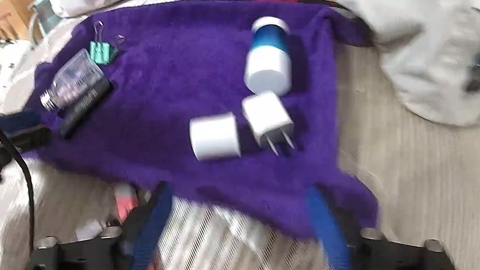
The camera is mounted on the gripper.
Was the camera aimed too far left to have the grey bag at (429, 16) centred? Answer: yes
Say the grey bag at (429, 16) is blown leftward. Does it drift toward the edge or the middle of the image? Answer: the middle
